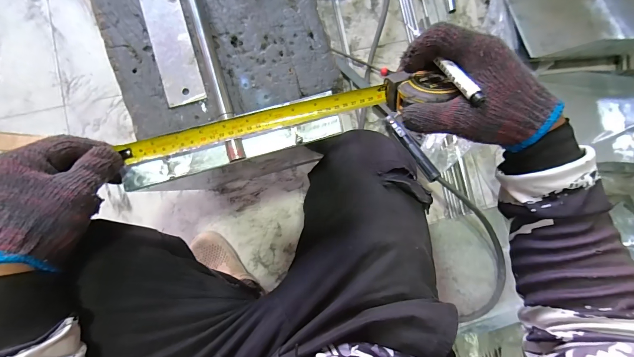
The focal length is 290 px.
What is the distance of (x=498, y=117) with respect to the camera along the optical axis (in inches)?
9.79

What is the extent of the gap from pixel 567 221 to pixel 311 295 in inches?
10.97

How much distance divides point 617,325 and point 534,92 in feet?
0.68

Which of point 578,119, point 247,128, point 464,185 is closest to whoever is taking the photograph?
point 247,128

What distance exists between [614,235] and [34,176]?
502 millimetres

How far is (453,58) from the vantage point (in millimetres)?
262

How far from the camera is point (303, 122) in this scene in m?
0.33

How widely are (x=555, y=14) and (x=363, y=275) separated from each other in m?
0.91

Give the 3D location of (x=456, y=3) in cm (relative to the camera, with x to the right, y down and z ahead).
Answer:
(38.0, -47.7, 79.8)

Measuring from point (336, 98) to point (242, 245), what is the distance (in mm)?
510

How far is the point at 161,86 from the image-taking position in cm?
33.6

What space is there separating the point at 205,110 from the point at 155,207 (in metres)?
0.48

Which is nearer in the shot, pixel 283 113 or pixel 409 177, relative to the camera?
pixel 283 113

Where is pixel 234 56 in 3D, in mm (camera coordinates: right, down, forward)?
(-98, -145, 346)

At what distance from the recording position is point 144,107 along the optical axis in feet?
1.09

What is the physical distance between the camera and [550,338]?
0.896 ft

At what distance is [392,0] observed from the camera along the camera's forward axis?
0.80m

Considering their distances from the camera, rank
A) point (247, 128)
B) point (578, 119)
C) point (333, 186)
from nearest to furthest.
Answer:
point (247, 128) → point (333, 186) → point (578, 119)

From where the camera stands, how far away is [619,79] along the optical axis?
2.590ft

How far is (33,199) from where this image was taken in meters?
0.24

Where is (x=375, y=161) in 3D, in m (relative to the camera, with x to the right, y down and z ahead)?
(0.092, -0.026, 0.461)

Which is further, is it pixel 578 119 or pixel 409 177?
pixel 578 119

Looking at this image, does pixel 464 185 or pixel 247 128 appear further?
pixel 464 185
